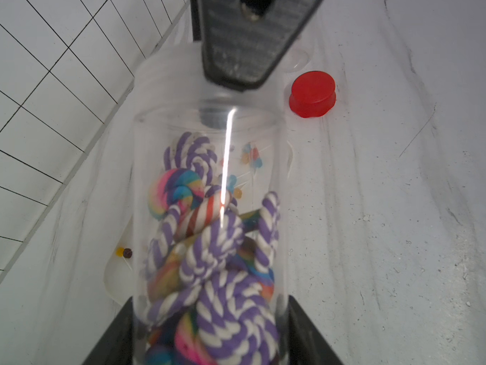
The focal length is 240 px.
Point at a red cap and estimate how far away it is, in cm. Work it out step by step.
Pixel: (312, 94)
Edges: (312, 71), (312, 117)
Size in the image = 117 - 71 = 46 px
Physical size: about 6.9 cm
Distance from the camera = focal length * physical size / size in the image = 240 * 6.9 / 46 = 36.0 cm
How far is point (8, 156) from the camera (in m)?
0.423
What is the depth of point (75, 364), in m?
0.331
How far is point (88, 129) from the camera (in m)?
0.531
